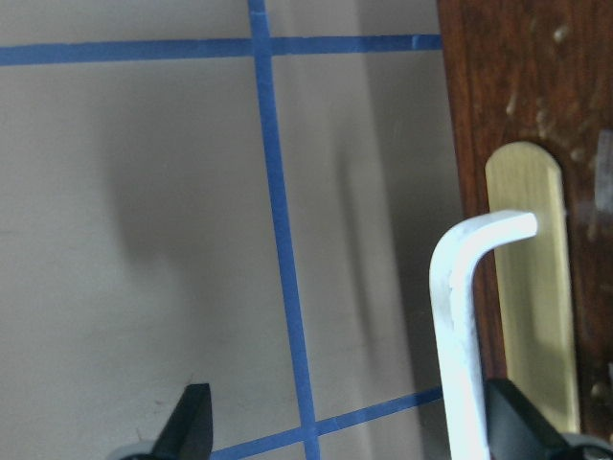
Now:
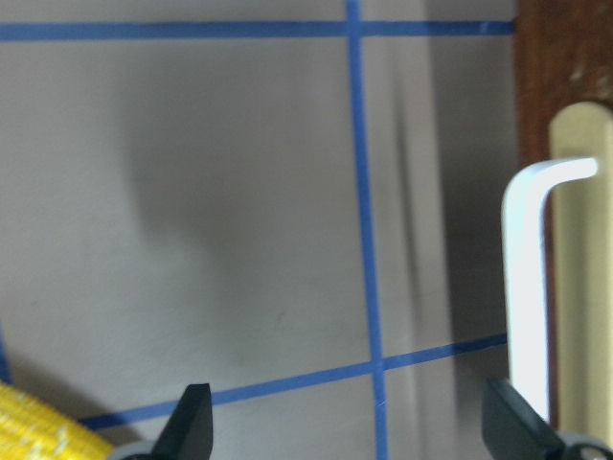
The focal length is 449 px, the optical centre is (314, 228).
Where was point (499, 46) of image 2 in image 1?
[434, 64]
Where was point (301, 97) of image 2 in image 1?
[200, 125]
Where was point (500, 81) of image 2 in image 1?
[437, 103]
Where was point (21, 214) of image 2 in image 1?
out of view
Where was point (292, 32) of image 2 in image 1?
[185, 50]
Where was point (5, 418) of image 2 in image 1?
out of view
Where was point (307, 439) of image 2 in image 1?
out of view
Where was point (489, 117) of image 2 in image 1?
[427, 143]
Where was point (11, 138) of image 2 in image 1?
out of view
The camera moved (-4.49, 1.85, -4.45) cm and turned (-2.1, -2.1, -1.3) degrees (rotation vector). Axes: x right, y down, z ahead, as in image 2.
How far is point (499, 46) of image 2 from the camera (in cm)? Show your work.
Same point in image 1: (434, 64)
Lens distortion: small
Without the rotation = (434, 64) rotated by (2.1, 2.1, 1.3) degrees = (458, 46)
Parallax in x = 458 - 499 = -41 px
Pixels from centre = 458 - 314 = 144 px
Depth = (focal length · move right - pixels from centre · move ahead) / parallax = (449 · (-4.49) - 144 · (-4.45)) / (-41) = (-2016.01 - (-640.8)) / (-41) = -1375.21 / (-41) = 33.5 cm
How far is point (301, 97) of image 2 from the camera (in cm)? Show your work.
Same point in image 1: (200, 125)
Lens distortion: small
Without the rotation = (200, 125) rotated by (2.1, 2.1, 1.3) degrees = (219, 106)
Parallax in x = 219 - 301 = -82 px
Pixels from centre = 219 - 314 = -95 px
Depth = (focal length · move right - pixels from centre · move ahead) / parallax = (449 · (-4.49) - (-95) · (-4.45)) / (-82) = (-2016.01 - 422.75) / (-82) = -2438.76 / (-82) = 29.7 cm
